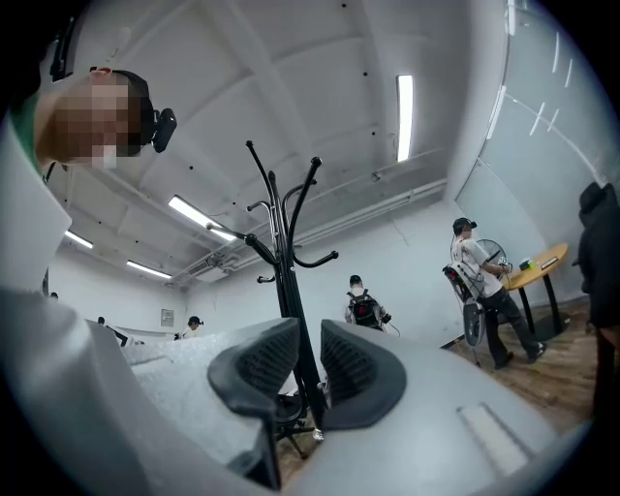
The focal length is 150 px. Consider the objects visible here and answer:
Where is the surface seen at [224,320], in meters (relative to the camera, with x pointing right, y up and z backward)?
(-2.332, -1.987, -3.364)

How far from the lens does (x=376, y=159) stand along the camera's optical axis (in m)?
2.794

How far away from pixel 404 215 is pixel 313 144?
237.2 centimetres

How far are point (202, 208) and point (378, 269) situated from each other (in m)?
3.873

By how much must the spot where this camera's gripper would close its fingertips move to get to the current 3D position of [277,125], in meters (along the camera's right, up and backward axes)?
(-0.518, 2.001, -1.795)

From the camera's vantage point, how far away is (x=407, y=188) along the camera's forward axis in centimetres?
273.8

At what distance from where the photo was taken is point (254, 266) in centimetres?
368.7

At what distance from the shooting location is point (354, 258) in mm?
2897

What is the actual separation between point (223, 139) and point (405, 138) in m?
2.715

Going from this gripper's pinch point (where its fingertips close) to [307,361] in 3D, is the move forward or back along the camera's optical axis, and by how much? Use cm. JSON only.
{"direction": "forward", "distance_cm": 12.9}

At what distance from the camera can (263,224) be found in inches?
113.19

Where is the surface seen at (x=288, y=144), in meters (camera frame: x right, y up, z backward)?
(-0.389, 1.796, -2.234)

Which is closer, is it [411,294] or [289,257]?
[289,257]

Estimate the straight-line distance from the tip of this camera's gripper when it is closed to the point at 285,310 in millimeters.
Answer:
209

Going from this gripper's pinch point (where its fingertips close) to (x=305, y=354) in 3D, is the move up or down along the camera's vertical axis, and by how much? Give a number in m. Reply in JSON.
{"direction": "down", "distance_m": 0.153}

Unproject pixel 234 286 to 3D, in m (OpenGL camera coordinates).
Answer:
(-2.073, -1.083, -3.669)

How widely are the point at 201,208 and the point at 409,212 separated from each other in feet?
15.010

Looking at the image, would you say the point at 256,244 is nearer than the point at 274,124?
Yes

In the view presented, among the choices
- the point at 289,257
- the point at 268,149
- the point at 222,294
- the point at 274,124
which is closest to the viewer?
the point at 289,257

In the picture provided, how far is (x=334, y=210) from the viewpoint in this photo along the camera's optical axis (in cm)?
319.9

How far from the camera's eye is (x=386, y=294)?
2.397 metres

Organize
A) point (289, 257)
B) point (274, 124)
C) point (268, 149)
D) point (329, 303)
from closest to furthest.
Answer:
point (289, 257) → point (274, 124) → point (268, 149) → point (329, 303)

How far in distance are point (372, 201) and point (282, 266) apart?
3.153m

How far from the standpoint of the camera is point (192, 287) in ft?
14.331

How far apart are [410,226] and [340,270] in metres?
1.760

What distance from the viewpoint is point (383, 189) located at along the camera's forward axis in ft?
9.630

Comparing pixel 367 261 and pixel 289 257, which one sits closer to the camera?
pixel 289 257
